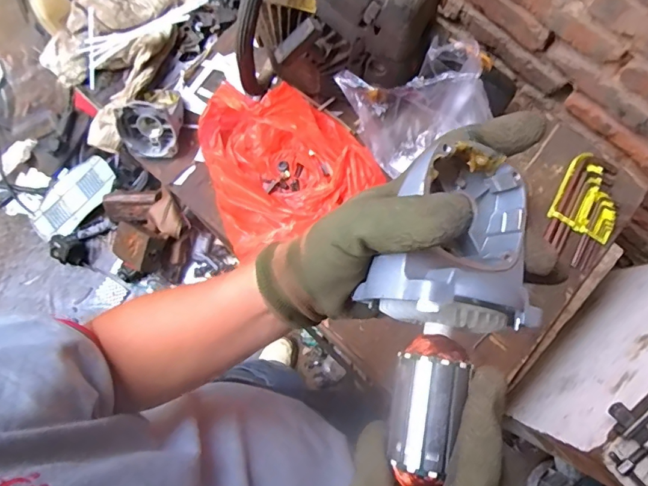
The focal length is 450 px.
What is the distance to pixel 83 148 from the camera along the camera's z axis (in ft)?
5.055

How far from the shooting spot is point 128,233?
4.921 feet

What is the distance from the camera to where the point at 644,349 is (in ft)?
1.832

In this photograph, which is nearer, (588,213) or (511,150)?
(511,150)

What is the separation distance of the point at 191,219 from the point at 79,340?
1.139 metres

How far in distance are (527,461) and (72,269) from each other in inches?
59.98

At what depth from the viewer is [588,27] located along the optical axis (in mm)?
690

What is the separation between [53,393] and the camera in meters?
0.280

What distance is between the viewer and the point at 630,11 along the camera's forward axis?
627 millimetres

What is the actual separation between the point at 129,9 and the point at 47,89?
3.864ft

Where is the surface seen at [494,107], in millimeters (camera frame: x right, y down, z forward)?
(249, -197, 646)

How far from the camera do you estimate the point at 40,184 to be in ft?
5.281

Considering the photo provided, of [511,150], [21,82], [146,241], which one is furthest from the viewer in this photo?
[21,82]

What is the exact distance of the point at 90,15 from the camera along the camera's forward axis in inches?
28.79

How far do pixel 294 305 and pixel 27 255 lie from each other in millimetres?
1621

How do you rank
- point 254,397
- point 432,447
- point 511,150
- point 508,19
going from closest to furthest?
point 432,447
point 511,150
point 254,397
point 508,19

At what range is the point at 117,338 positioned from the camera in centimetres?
34.9

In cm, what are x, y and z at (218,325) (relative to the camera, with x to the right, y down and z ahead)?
(-7.6, 6.0, 32.5)

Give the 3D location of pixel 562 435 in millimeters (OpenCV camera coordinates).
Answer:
(294, 237, 544)

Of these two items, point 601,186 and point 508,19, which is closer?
point 601,186

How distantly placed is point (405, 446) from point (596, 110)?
2.651 ft

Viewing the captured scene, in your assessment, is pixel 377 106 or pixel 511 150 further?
pixel 377 106

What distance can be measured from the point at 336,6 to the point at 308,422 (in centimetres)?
49.0
